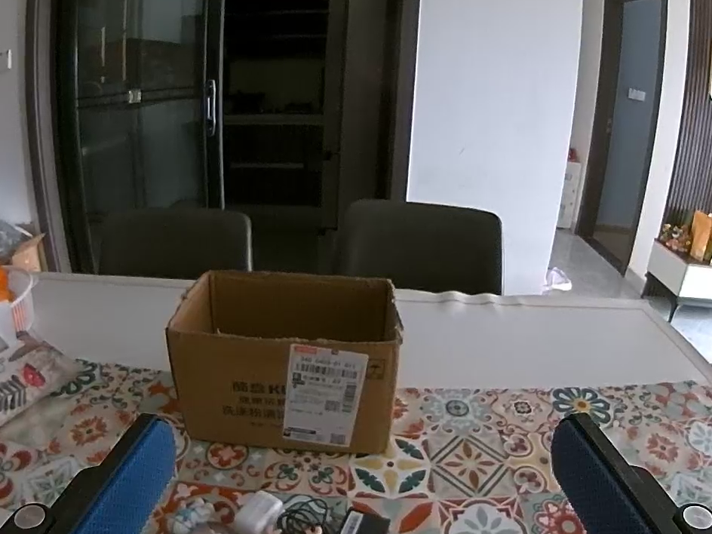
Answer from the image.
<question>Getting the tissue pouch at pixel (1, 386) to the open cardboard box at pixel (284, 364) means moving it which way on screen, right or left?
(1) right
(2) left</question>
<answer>(1) right</answer>
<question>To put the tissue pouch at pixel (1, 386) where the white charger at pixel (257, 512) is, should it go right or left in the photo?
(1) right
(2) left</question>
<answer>(1) right</answer>
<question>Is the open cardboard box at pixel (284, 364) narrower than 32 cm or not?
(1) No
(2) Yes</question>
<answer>(2) Yes</answer>
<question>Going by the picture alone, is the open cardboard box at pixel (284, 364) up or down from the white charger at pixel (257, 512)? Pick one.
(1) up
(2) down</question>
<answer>(1) up</answer>
